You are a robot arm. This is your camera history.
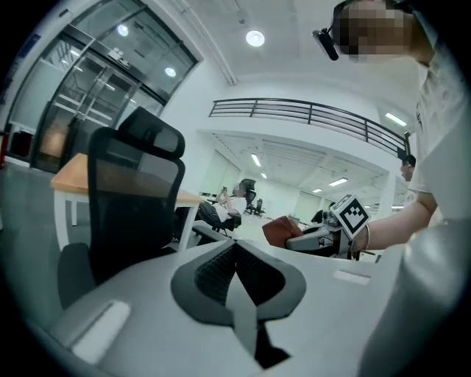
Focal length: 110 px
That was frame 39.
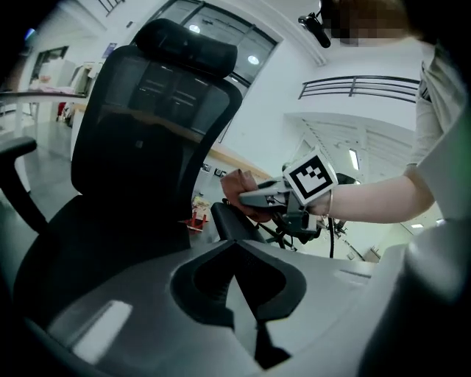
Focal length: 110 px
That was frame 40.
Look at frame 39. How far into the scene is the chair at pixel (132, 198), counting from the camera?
0.38 metres
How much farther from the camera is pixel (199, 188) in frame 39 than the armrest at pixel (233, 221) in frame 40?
3.82 metres
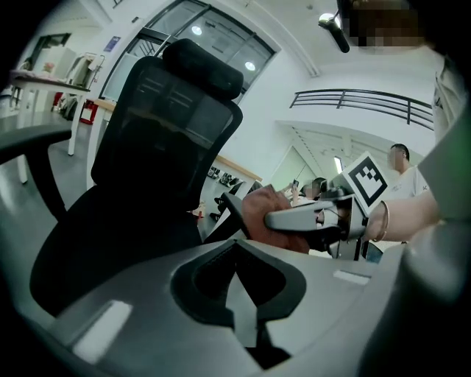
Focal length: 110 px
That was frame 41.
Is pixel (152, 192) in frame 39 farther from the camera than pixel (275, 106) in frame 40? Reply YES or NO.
NO
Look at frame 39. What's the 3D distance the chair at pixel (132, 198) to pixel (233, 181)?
5.70 metres
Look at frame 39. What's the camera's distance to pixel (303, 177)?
4.35 metres
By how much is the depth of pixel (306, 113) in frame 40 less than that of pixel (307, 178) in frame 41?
2.76 metres
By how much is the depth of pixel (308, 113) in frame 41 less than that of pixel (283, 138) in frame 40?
0.92 metres
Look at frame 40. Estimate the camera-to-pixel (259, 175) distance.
0.54 metres
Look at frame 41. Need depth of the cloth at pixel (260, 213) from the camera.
0.18 metres
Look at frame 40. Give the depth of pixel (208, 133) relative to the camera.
0.34 metres
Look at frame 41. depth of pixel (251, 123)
2.73 metres
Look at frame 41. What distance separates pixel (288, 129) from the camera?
3.16 metres
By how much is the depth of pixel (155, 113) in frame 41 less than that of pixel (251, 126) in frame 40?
2.27 metres
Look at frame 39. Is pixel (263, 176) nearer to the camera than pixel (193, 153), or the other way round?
pixel (193, 153)
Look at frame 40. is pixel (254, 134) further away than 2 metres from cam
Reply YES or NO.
YES
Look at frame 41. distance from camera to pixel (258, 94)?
2.40 metres
